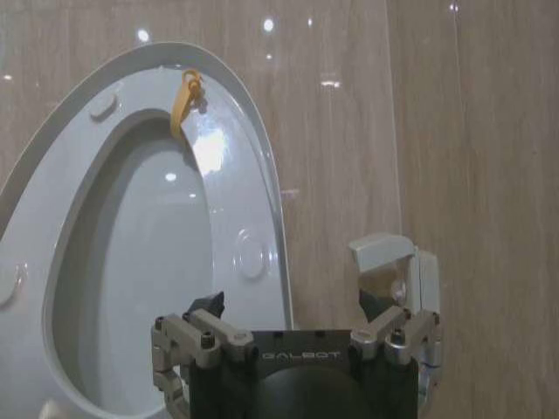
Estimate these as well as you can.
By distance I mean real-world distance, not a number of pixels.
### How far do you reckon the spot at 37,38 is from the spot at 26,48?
Approx. 1.2 inches

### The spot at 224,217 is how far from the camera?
Approx. 13.5 inches

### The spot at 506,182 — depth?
Approx. 16.6 inches

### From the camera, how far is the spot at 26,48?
Approx. 27.5 inches

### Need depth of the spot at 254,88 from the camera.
Approx. 26.5 inches

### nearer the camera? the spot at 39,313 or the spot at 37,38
The spot at 39,313

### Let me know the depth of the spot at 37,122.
Approx. 26.9 inches

